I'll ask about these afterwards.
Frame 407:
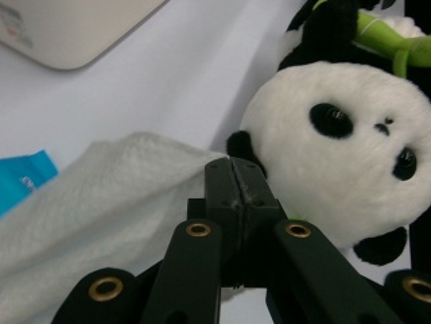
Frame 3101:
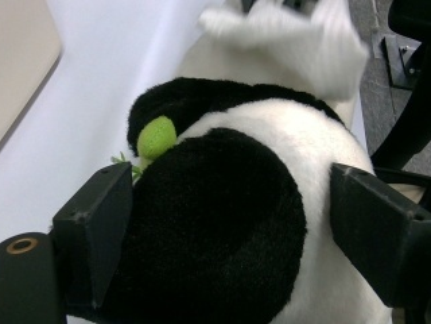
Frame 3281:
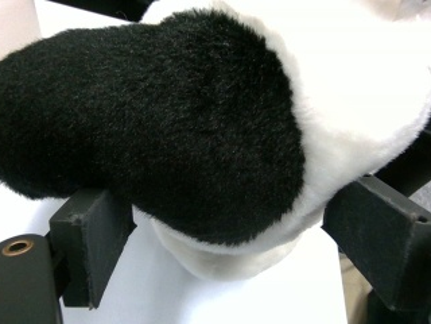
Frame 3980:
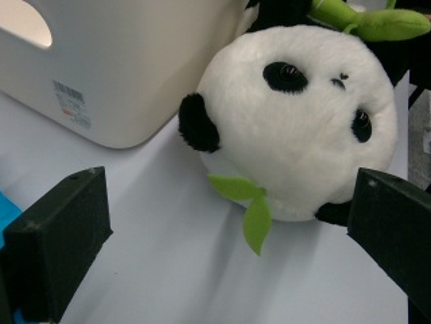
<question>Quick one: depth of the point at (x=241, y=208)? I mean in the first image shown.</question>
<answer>3.2 in.</answer>
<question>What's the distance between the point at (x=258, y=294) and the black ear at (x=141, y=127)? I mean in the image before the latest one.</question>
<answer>8.1 in.</answer>
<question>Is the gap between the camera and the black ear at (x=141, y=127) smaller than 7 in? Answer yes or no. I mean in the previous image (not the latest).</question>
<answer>Yes.</answer>
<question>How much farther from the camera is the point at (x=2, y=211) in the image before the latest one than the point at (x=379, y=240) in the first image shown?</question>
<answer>1.4 in.</answer>
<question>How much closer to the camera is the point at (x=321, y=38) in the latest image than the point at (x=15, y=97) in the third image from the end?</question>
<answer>2.7 in.</answer>
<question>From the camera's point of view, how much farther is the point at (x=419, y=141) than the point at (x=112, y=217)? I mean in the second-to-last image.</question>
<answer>11.0 in.</answer>
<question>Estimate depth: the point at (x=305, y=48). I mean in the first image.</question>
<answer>8.8 in.</answer>
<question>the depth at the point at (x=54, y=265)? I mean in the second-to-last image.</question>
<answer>2.4 in.</answer>
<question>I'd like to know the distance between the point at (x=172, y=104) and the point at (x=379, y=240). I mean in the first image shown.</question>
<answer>7.9 in.</answer>
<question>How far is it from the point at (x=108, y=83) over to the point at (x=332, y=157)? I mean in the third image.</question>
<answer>2.3 in.</answer>
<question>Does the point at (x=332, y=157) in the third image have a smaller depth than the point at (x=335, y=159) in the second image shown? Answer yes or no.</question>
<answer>Yes.</answer>
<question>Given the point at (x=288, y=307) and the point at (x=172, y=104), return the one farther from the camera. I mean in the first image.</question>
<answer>The point at (x=172, y=104).</answer>
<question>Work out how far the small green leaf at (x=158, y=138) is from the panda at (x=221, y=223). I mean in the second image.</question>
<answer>1.3 in.</answer>
